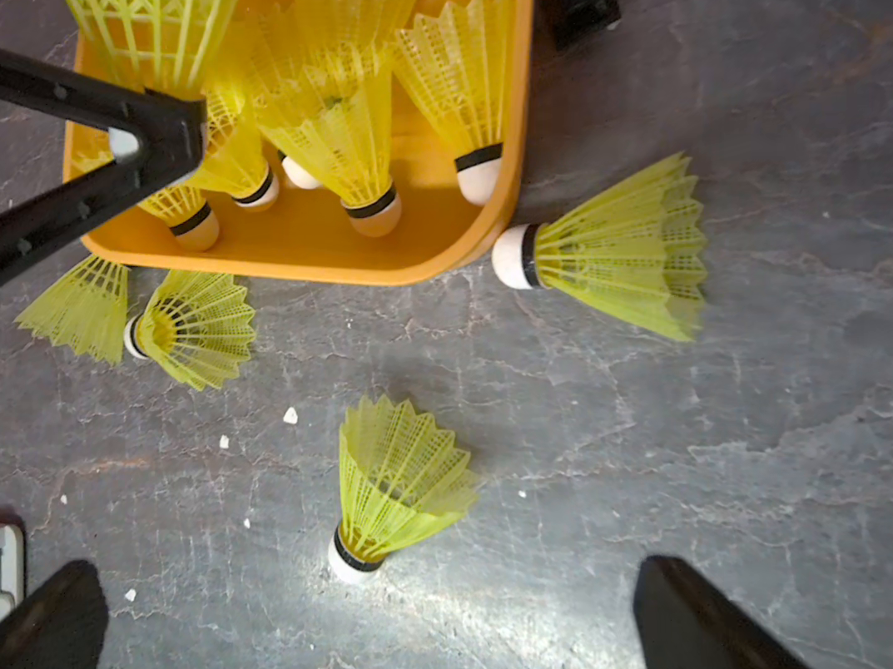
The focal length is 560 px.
Operator: Approach-axis distance from fingertips to the corner shuttlecock at <191, 330>, please. Use centimeters. Digits only.
Robot: 22.3
Operator: Does the end effector need a leftward or rightward shift to align with the corner shuttlecock at <191, 330>?
Robot: left
